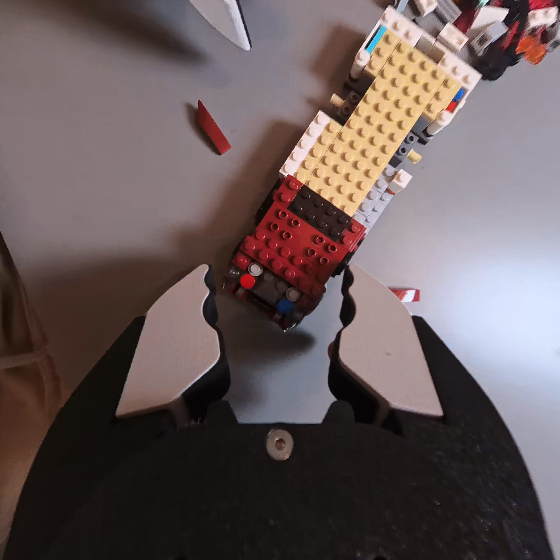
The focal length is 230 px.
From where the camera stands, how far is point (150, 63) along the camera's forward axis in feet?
0.476

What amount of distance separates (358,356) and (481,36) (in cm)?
21.0

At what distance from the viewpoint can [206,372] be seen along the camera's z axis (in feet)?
0.223

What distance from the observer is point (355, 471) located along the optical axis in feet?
0.150

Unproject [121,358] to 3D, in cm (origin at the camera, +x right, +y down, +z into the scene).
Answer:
(-4.9, 2.4, 7.3)

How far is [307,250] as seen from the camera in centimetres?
12.8

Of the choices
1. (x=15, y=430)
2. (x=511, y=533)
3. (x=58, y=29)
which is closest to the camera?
(x=511, y=533)

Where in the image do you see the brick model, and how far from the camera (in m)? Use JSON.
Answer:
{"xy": [342, 194], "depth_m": 0.134}

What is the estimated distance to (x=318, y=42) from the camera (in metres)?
0.146

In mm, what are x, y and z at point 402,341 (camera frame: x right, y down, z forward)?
(41, 21, 78)

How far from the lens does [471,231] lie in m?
0.154

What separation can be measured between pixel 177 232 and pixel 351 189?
110mm

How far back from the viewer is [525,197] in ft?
0.503

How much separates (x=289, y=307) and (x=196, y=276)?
0.165 ft

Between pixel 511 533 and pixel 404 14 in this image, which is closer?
pixel 511 533

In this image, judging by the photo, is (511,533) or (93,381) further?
(93,381)

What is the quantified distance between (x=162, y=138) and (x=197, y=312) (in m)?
0.124

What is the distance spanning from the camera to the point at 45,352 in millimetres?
162
